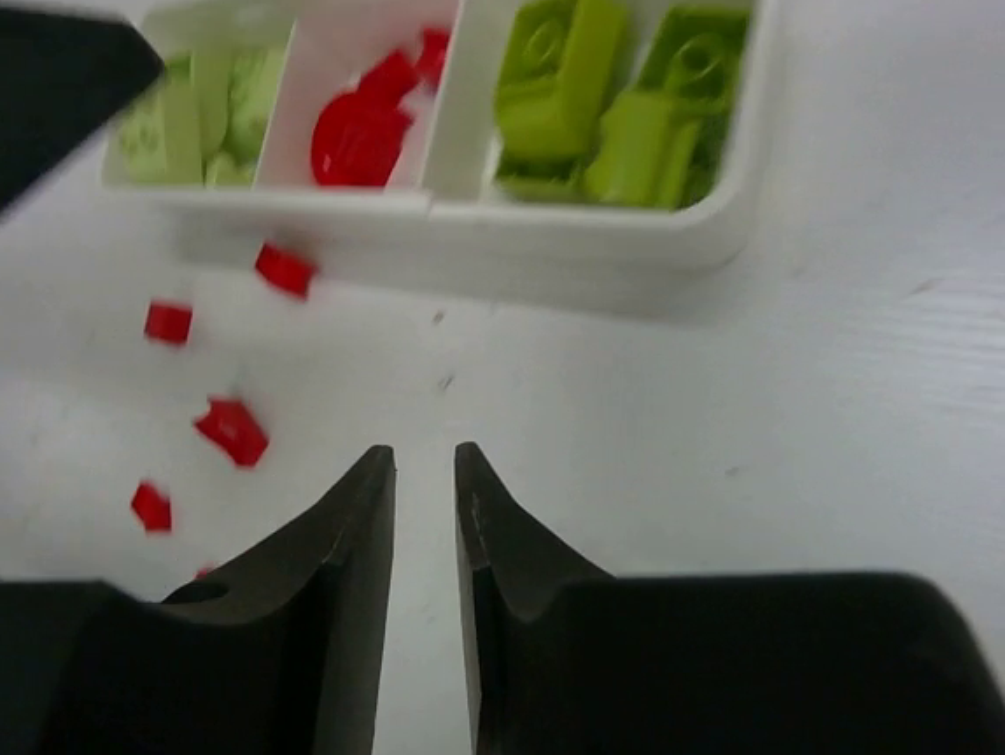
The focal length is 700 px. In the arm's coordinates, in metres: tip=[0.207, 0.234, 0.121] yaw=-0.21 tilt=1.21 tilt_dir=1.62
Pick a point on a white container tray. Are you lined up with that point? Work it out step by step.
White container tray: pixel (342, 14)
Going straight down, the gripper lands at: (599, 489)
Offset right in the picture ≈ -0.077 m
Offset up in the picture ≈ 0.190 m
Picture right, in the arm's axes = (cos(yaw), sin(yaw)) = (cos(-0.21), sin(-0.21)) = (0.978, -0.208)
Picture up, in the arm's axes = (-sin(yaw), cos(yaw)) = (0.208, 0.978)
Move = offset right × picture right + offset up × picture up = -0.077 × (0.978, -0.208) + 0.190 × (0.208, 0.978) = (-0.036, 0.202) m
Goal = tip + move = (0.207, 0.234) + (-0.036, 0.202) = (0.171, 0.436) m
Distance to move = √((-0.036)² + 0.202²) = 0.205 m
Lined up (within 0.02 m)? 0.205 ≥ 0.02, so no
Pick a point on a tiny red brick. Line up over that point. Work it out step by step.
Tiny red brick: pixel (170, 319)
Going straight down, the gripper lands at: (599, 489)
Offset right in the picture ≈ -0.216 m
Offset up in the picture ≈ 0.095 m
Picture right, in the arm's axes = (cos(yaw), sin(yaw)) = (cos(-0.21), sin(-0.21)) = (0.978, -0.208)
Picture up, in the arm's axes = (-sin(yaw), cos(yaw)) = (0.208, 0.978)
Move = offset right × picture right + offset up × picture up = -0.216 × (0.978, -0.208) + 0.095 × (0.208, 0.978) = (-0.191, 0.138) m
Goal = tip + move = (0.207, 0.234) + (-0.191, 0.138) = (0.016, 0.372) m
Distance to move = √((-0.191)² + 0.138²) = 0.236 m
Lined up to begin with (within 0.02 m)? 0.236 ≥ 0.02, so no
